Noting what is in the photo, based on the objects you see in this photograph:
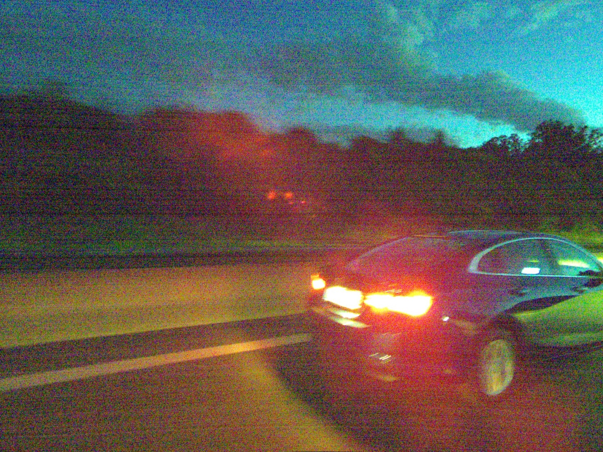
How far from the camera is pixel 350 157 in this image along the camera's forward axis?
48.3 metres

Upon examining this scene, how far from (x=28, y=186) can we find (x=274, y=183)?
64.1 feet

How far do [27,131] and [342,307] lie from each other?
38.4 meters

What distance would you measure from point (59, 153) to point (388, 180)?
3482 cm

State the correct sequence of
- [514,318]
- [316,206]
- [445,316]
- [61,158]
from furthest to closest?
1. [316,206]
2. [61,158]
3. [514,318]
4. [445,316]

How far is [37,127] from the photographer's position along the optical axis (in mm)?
32134

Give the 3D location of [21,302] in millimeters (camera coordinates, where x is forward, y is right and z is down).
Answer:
(4673, -3332, 877)

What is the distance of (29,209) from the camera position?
2492cm

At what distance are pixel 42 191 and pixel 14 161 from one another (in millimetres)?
7091

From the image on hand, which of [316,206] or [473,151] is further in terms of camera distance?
[473,151]

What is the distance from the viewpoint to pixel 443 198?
158 feet

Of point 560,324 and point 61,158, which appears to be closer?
point 560,324

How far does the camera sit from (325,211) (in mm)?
34428

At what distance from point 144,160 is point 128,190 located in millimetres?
3641

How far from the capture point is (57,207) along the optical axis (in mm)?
25111

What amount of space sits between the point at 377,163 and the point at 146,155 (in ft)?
100

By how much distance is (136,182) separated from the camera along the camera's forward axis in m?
30.2

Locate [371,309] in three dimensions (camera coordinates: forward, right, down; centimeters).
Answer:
(251, 48, 55)

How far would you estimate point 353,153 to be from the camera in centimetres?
4905

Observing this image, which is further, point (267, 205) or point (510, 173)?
point (510, 173)

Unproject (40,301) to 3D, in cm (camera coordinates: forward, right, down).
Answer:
(479, -319, 90)

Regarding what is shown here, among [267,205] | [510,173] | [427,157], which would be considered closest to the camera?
[267,205]

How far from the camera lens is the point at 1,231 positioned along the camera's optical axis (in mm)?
22979
